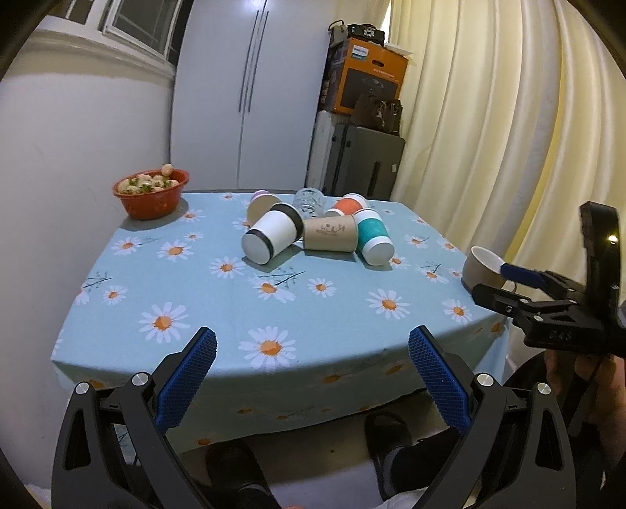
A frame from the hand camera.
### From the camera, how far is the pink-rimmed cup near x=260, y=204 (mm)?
422 millimetres

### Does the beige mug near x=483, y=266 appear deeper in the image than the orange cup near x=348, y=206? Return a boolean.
False

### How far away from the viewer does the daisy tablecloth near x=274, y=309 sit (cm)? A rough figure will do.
30 centimetres

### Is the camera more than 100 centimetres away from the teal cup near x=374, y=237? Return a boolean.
False

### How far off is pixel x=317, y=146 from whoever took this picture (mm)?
1581 millimetres

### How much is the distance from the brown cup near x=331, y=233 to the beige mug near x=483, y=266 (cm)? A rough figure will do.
29 centimetres

